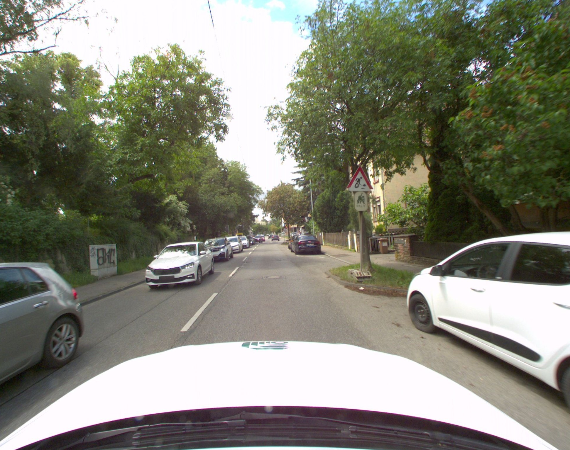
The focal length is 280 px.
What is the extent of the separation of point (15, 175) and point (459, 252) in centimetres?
1572

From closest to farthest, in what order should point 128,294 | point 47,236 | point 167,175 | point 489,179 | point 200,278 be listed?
point 489,179
point 128,294
point 200,278
point 47,236
point 167,175

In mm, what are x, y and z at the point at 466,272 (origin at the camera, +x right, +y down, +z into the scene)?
(2332, 611, 3896)

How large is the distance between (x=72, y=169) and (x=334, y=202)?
22513 millimetres

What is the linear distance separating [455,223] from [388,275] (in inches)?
164

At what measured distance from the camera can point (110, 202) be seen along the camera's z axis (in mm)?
12565

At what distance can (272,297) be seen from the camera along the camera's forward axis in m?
6.89

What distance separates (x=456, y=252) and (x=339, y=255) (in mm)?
14887

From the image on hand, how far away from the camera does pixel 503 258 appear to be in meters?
3.18

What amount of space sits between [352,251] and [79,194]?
16.5 meters

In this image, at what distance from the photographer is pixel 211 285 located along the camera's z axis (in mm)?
8945

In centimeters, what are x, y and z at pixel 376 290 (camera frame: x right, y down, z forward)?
(228, 164, 736)

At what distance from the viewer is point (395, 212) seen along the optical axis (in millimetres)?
18714

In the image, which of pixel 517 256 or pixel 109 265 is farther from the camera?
pixel 109 265

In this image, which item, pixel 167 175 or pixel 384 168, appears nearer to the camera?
pixel 384 168

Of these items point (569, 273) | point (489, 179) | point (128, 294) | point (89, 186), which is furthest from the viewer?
point (89, 186)

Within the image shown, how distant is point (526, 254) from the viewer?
3.01 metres

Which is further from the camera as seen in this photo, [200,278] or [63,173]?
[63,173]

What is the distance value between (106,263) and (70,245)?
2.09 meters

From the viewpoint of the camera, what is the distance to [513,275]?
3.08 m

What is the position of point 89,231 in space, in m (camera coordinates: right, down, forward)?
(-10.37, 0.33, 14.21)

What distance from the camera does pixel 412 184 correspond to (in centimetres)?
2201

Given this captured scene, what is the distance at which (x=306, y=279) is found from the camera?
930 centimetres
